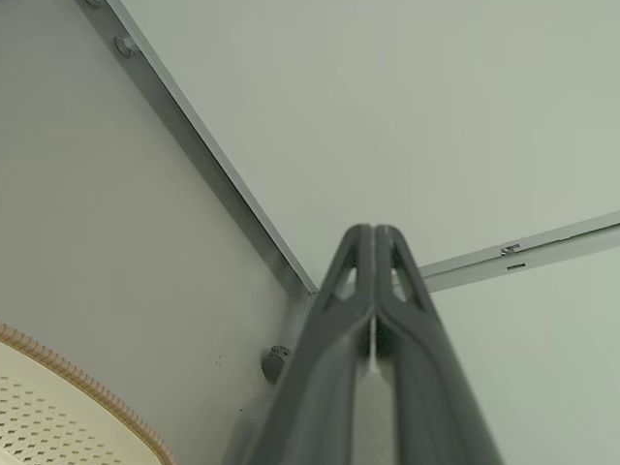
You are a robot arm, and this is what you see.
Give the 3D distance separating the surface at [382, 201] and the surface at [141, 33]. 19.0 inches
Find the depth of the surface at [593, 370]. 40.7 inches
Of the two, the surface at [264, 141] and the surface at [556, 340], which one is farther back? the surface at [556, 340]
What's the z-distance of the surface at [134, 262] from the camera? 28.9 inches
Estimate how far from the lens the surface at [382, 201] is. 34.0 inches
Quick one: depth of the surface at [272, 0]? 27.0 inches
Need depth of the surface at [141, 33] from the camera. 29.9 inches
